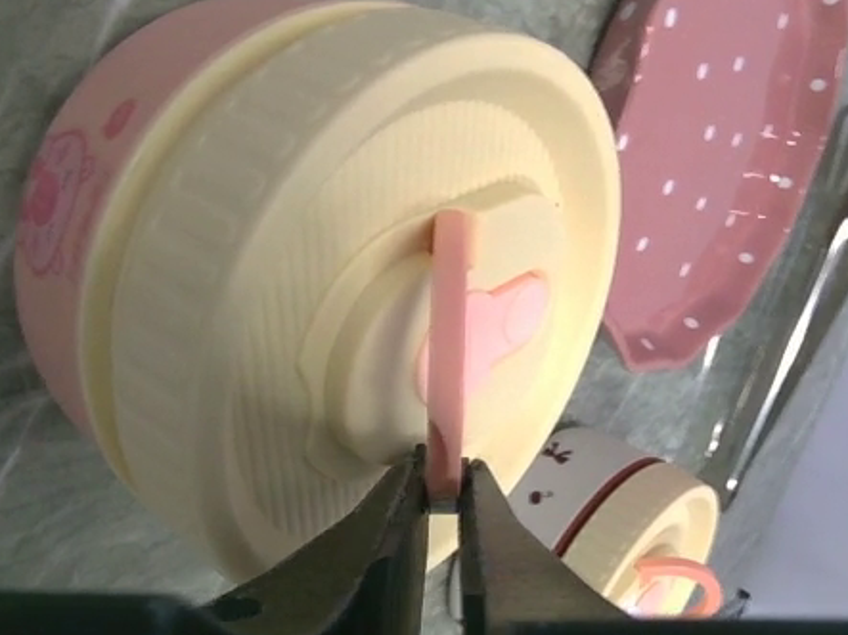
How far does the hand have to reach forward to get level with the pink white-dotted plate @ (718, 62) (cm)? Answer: 20.3
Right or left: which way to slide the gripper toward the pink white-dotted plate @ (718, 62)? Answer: right
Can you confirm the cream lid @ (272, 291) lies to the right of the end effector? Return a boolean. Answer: False
